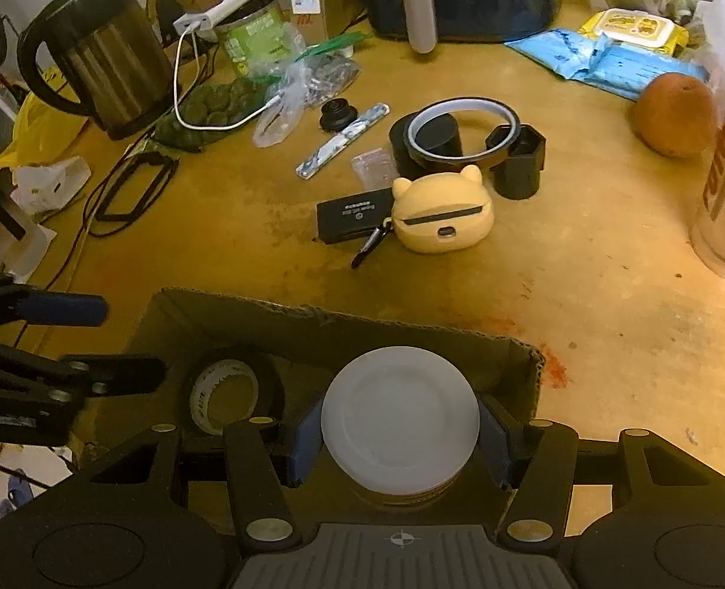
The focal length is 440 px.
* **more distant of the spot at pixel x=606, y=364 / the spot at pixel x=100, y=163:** the spot at pixel x=100, y=163
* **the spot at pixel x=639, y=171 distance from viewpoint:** 32 cm
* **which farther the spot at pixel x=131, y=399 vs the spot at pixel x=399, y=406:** the spot at pixel x=131, y=399
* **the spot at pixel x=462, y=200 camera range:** 28 cm
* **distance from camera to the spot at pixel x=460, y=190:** 28 cm
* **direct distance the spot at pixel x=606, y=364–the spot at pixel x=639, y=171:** 19 cm
